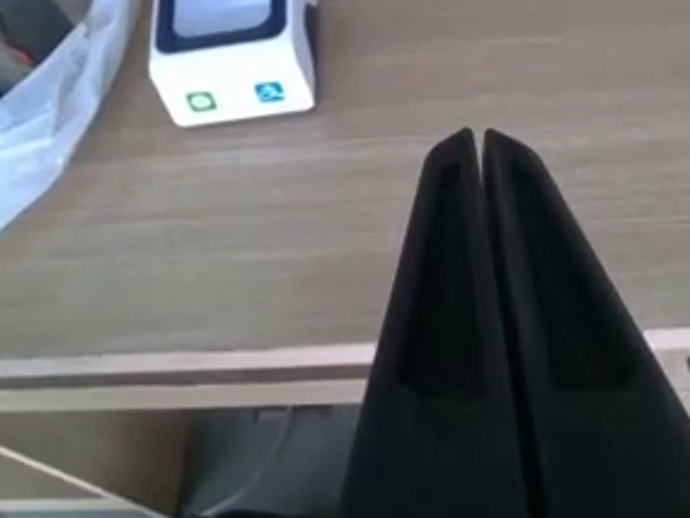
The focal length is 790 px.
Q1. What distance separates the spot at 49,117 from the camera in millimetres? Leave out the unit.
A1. 483

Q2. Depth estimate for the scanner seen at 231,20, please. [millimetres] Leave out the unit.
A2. 482

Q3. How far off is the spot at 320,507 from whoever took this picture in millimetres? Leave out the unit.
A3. 1071

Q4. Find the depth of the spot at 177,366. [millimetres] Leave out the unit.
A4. 440

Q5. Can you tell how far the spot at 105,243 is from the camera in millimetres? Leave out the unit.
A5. 484

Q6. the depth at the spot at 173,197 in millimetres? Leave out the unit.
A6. 492

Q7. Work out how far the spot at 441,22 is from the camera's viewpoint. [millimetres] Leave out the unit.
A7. 521

